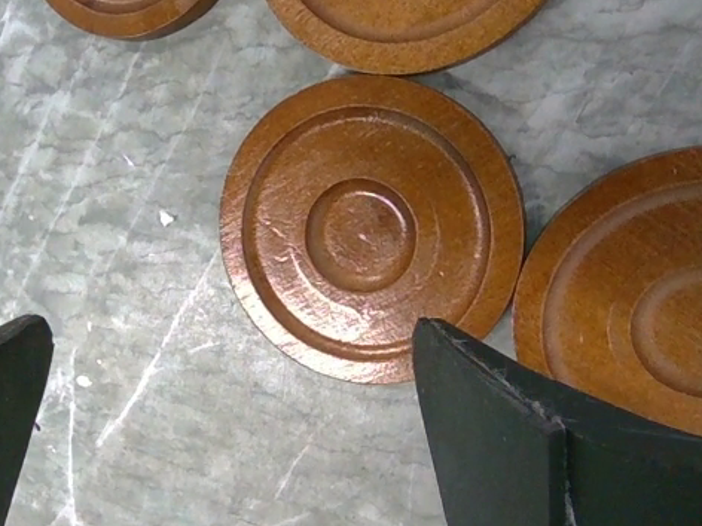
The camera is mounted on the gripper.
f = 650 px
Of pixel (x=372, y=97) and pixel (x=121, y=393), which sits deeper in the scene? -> Pixel (x=121, y=393)
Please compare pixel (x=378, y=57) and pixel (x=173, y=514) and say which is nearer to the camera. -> Pixel (x=378, y=57)
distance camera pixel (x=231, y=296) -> 10.3 inches
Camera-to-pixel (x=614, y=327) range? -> 8.5 inches
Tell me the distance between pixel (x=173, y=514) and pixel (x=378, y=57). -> 8.7 inches
